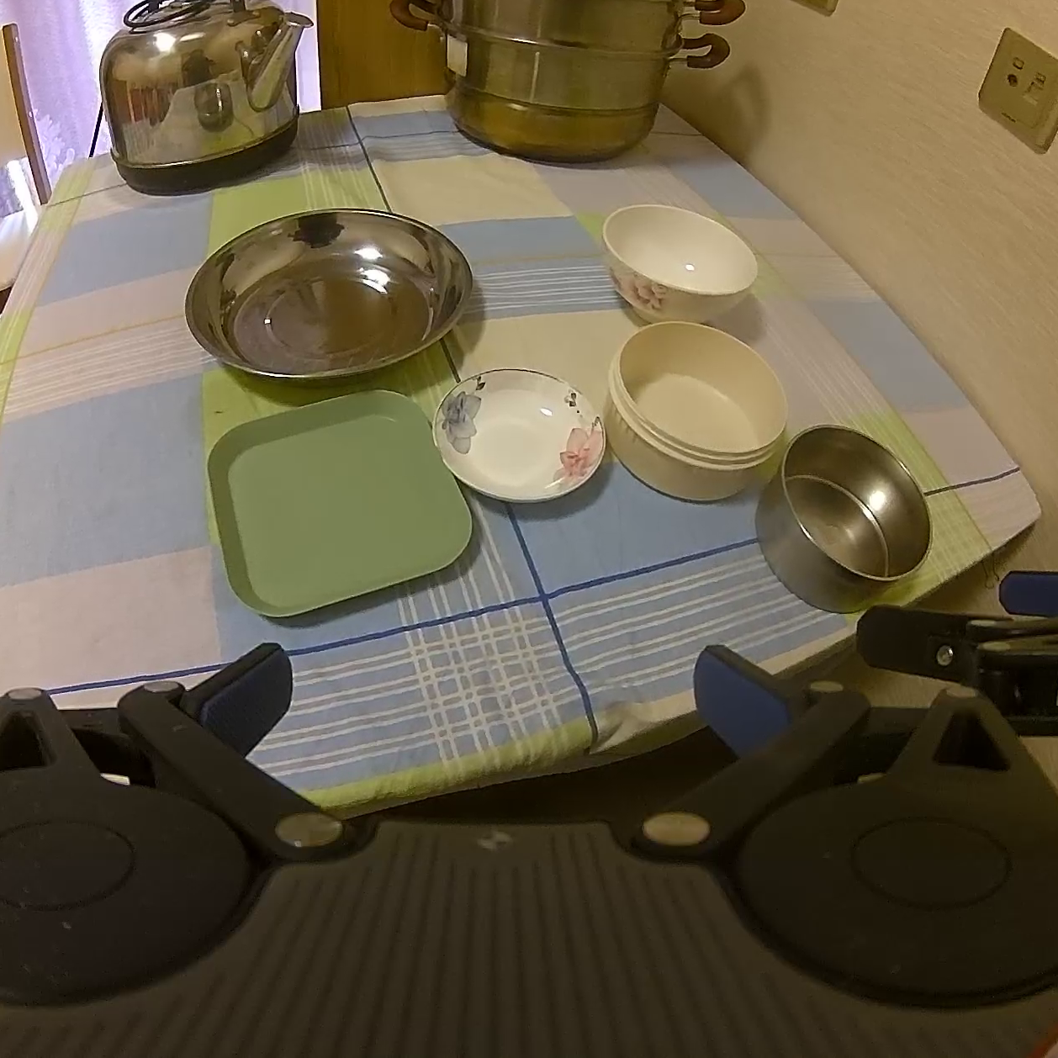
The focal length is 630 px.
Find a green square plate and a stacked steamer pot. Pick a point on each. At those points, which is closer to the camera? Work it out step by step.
Green square plate: pixel (338, 504), depth ~ 35.6 cm
Stacked steamer pot: pixel (561, 66), depth ~ 51.6 cm
Comparison: 35.6 < 51.6
Closer: green square plate
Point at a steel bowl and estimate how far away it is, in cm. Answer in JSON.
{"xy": [843, 516], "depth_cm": 37.5}
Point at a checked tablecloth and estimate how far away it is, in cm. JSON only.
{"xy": [510, 638], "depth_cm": 32.0}
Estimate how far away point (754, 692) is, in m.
0.104
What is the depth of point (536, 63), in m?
0.517
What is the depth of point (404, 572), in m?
0.331
